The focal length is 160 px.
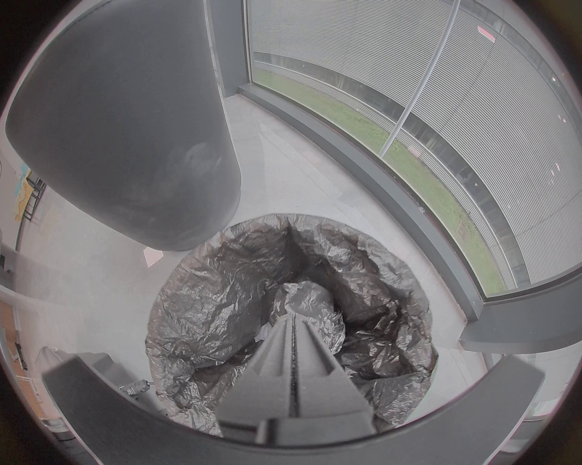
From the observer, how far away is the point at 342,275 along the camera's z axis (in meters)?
0.133

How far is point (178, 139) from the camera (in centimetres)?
14.4

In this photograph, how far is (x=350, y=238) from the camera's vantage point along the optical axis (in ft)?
0.384

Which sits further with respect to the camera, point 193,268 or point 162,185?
point 162,185

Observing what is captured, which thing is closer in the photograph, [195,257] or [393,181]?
[195,257]

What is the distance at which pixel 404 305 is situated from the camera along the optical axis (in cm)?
10.5

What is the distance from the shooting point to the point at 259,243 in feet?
0.422

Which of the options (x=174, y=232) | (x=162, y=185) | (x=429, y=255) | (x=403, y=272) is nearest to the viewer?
(x=403, y=272)

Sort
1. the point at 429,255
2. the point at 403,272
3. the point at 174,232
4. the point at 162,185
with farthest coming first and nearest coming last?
the point at 429,255
the point at 174,232
the point at 162,185
the point at 403,272

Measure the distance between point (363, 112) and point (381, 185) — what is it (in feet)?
0.797

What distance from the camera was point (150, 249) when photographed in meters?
0.333

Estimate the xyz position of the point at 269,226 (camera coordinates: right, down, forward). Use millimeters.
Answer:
(-15, -5, 120)

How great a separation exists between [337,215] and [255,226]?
12.62 inches

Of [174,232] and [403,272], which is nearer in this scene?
[403,272]

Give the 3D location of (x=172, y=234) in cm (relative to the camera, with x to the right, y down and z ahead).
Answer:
(-20.1, 0.2, 23.2)

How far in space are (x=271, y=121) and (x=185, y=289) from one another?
26.00 inches

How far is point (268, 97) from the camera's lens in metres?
0.562

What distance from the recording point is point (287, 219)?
12.3 cm

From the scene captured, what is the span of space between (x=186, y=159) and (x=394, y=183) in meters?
0.501

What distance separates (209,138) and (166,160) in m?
0.072

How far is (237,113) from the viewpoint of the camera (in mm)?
570

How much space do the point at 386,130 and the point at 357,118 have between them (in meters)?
0.108

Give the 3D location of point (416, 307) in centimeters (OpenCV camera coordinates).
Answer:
(9.7, 5.7, 9.4)
